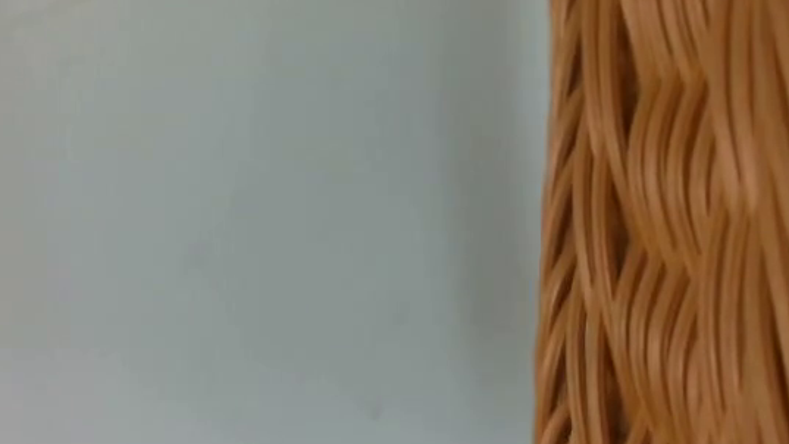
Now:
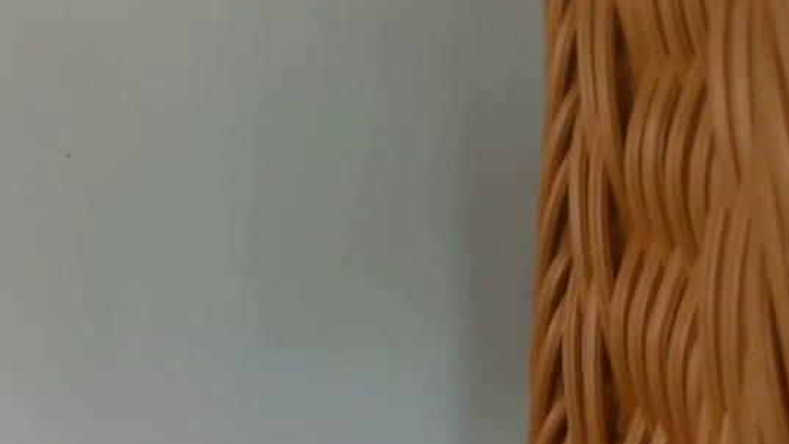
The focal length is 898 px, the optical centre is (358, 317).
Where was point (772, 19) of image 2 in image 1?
moved
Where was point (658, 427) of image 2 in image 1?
moved
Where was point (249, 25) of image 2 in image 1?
out of view
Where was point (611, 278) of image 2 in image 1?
moved
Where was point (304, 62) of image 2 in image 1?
out of view
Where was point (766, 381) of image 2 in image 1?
moved
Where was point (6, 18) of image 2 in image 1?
out of view
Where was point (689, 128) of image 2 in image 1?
moved
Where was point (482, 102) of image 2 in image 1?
out of view
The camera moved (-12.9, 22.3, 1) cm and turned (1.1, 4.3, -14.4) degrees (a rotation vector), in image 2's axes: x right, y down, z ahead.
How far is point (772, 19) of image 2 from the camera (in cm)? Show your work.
Match in image 1: it moved, so can't triangulate
Estimated depth: about 9.5 cm
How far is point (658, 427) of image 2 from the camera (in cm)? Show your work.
Match in image 1: it moved, so can't triangulate
Estimated depth: about 12.8 cm
